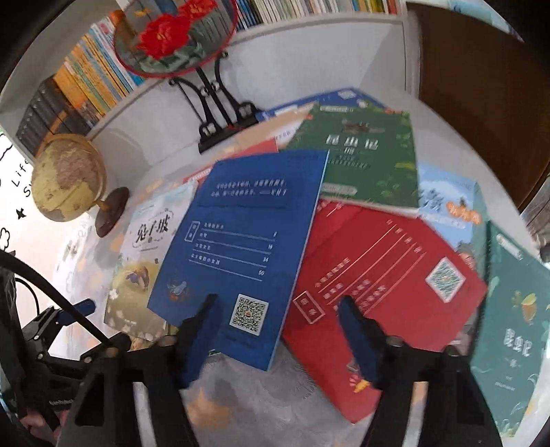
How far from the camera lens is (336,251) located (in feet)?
0.596

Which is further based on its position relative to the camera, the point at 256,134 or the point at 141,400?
the point at 256,134

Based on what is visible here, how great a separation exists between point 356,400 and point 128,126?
552 millimetres

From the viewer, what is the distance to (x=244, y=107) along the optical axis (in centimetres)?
32.5

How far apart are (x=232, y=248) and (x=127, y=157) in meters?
0.396

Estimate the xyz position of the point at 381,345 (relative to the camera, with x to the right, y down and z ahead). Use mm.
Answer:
(43, 42, 72)

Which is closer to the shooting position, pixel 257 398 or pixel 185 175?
pixel 257 398

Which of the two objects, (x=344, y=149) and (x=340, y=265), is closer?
(x=340, y=265)

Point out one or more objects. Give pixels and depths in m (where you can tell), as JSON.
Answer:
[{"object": "globe", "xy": [69, 179]}, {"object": "fan stand", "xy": [223, 127], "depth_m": 0.344}]

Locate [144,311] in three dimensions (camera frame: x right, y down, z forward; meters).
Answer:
(-0.172, 0.087, 0.227)

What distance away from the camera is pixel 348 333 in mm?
98

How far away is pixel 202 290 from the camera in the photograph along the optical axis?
0.650 ft

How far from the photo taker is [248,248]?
0.200m

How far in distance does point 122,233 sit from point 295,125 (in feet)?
1.262

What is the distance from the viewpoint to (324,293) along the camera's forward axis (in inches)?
6.66

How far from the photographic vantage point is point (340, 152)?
23.4cm

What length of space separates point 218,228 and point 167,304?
0.104 meters

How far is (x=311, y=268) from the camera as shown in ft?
0.597
